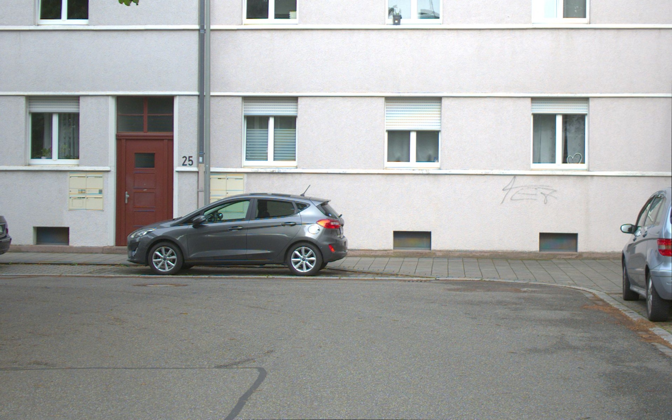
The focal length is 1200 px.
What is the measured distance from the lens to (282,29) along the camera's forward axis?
25271 mm

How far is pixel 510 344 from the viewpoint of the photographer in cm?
1188

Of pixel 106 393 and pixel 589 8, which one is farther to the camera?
pixel 589 8

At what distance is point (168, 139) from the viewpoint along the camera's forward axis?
84.4 ft

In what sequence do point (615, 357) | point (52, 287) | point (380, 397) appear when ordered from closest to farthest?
point (380, 397) < point (615, 357) < point (52, 287)

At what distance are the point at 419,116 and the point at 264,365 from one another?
1551 cm

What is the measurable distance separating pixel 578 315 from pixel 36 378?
7.53 meters

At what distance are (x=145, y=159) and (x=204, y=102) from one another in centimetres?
180

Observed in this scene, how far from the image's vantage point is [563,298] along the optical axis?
17.1 metres

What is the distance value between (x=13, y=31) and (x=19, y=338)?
15002 mm

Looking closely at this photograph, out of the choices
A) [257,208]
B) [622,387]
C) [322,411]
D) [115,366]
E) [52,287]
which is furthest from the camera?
[257,208]

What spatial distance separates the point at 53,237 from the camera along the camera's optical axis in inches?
1023

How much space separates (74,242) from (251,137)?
4491mm

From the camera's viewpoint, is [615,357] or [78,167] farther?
[78,167]

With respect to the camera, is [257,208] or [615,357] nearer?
[615,357]

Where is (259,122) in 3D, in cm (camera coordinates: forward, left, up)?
(2598, 160, 179)

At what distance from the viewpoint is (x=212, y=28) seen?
2526 centimetres

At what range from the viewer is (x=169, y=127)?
84.5 feet

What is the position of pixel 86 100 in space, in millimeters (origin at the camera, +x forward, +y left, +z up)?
(25834, 5329, 2255)

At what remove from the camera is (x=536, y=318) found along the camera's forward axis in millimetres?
14456

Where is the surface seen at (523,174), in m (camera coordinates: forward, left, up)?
(24.82, -3.93, 0.65)

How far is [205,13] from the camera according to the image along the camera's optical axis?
83.4ft

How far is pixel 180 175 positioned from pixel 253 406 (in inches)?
697
